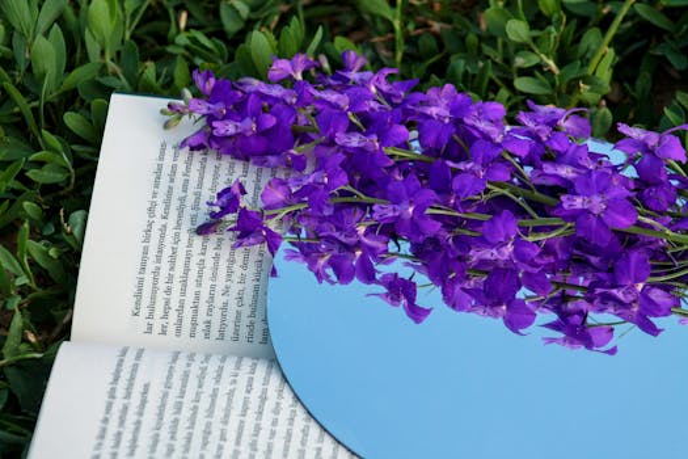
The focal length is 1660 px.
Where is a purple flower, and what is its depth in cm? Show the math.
Location: (634, 294)
Edges: (613, 270), (661, 331)
Apparent span = sqrt((661 - 613)^2 + (331 - 270)^2) = 78 px
Real span: about 3.3 cm
Distance from the camera = focal length * real span / apparent span = 1660 * 3.3 / 78 = 70.2 cm
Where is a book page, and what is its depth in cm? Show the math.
Location: (167, 247)
Edges: (125, 95), (195, 349)
Apparent span = sqrt((195 - 125)^2 + (349 - 95)^2) = 263 px
Real span: about 13.4 cm
Distance from the camera = focal length * real span / apparent span = 1660 * 13.4 / 263 = 84.6 cm
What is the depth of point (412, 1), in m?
0.991
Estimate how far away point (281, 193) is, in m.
0.746
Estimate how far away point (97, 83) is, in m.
0.912
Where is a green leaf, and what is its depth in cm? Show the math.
Location: (59, 54)
Edges: (55, 24), (58, 85)
Apparent span = sqrt((58 - 55)^2 + (85 - 24)^2) = 61 px
Real span: about 3.3 cm
Distance from the camera = focal length * real span / apparent span = 1660 * 3.3 / 61 = 89.8 cm
